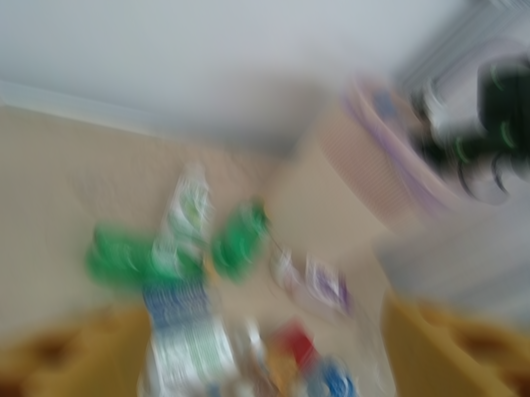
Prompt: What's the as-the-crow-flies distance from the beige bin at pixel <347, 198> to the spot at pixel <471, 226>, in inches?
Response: Somewhere around 15.0 inches.

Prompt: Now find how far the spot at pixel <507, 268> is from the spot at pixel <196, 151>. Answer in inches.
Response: It comes to 26.5 inches.

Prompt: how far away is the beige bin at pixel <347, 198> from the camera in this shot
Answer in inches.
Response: It's 20.2 inches away.

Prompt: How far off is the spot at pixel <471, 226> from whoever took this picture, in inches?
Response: Maybe 27.7 inches.

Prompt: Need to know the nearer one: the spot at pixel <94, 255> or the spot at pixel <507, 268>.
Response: The spot at pixel <94, 255>, by the look of it.

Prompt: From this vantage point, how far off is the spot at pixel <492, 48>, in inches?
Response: About 27.6 inches.

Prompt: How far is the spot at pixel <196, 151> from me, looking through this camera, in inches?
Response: I'd estimate 25.9 inches.

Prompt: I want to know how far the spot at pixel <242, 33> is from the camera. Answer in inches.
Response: Close to 24.5 inches.

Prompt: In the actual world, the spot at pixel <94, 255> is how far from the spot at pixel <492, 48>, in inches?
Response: Best guess: 34.2 inches.

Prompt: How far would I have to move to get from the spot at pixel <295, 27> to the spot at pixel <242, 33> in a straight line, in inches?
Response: Around 4.4 inches, point to point.

